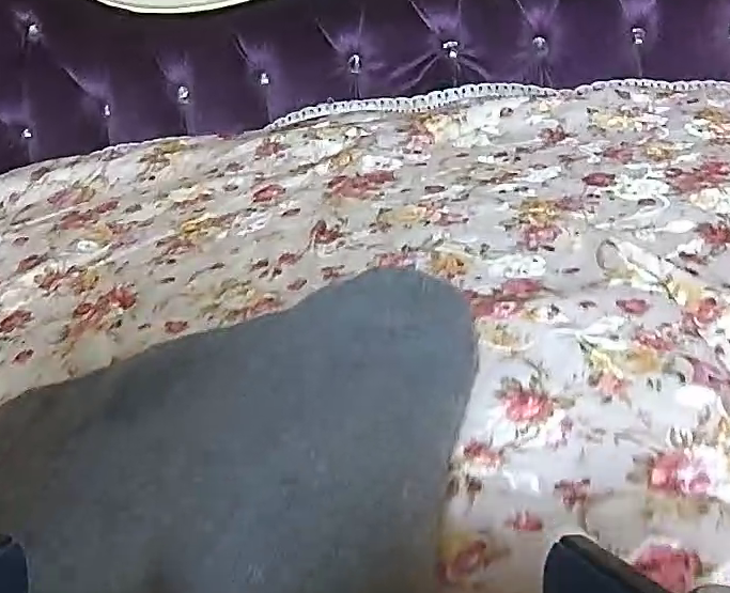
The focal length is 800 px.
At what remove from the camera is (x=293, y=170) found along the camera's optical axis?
61.5 centimetres

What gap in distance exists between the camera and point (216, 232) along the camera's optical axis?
540 mm

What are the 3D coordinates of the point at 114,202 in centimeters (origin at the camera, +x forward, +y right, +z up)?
(63.2, -20.4, 8.0)

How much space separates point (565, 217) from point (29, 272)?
0.355 m

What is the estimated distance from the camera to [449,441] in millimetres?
283

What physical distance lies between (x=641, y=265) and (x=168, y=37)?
570mm

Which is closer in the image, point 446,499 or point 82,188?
point 446,499

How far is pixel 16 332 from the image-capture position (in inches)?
18.12

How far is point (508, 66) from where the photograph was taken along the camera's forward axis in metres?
0.712

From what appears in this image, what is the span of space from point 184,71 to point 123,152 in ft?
0.420

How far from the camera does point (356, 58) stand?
742 mm

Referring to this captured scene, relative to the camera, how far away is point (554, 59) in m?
0.703

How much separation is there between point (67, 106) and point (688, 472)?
2.419 feet

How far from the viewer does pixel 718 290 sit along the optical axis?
365 mm

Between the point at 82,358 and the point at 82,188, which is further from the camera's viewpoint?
the point at 82,188

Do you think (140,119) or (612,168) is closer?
(612,168)

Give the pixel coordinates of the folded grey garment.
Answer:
(239, 451)

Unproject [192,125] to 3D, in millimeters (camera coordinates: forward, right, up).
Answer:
(799, -175, 178)
